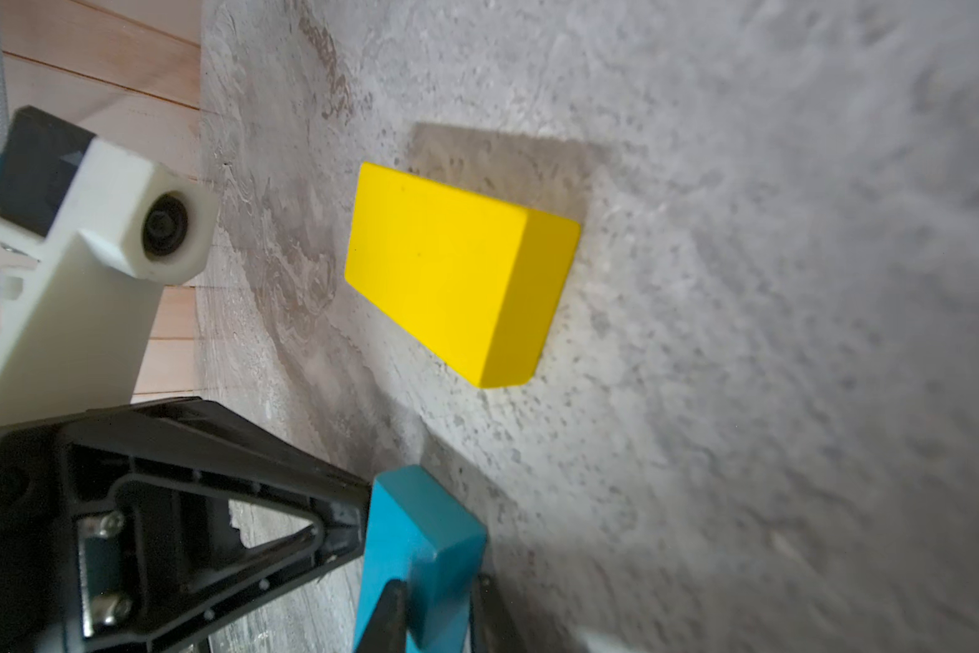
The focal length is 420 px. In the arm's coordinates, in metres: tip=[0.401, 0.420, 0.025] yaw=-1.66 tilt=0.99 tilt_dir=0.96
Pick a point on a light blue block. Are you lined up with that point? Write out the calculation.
Light blue block: at (427, 538)
Where the gripper would land if lowered straight down: (445, 602)
Offset right in the picture ~ 0.004 m
Offset up in the picture ~ 0.016 m
Picture right, in the arm's axes = (cos(yaw), sin(yaw)) = (cos(-1.66), sin(-1.66)) = (-0.089, -0.996)
Picture up, in the arm's axes = (-sin(yaw), cos(yaw)) = (0.996, -0.089)
Move = offset right * picture right + offset up * picture up = 0.004 * (-0.089, -0.996) + 0.016 * (0.996, -0.089) = (0.016, -0.005) m
Target = tip + move = (0.401, 0.420) + (0.016, -0.005) = (0.417, 0.415) m
Distance to move = sqrt(0.016**2 + (-0.005)**2) = 0.017 m
Lined up (within 0.02 m)? 0.017 < 0.02, so yes
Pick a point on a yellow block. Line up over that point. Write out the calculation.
Yellow block: at (461, 261)
Where the gripper would land if lowered straight down: (445, 602)
Offset right in the picture ~ 0.014 m
Offset up in the picture ~ 0.069 m
Picture right, in the arm's axes = (cos(yaw), sin(yaw)) = (cos(-1.66), sin(-1.66)) = (-0.089, -0.996)
Picture up, in the arm's axes = (-sin(yaw), cos(yaw)) = (0.996, -0.089)
Move = offset right * picture right + offset up * picture up = 0.014 * (-0.089, -0.996) + 0.069 * (0.996, -0.089) = (0.067, -0.020) m
Target = tip + move = (0.401, 0.420) + (0.067, -0.020) = (0.468, 0.400) m
Distance to move = sqrt(0.067**2 + (-0.020)**2) = 0.070 m
Lined up already (within 0.02 m)? 0.070 >= 0.02, so no
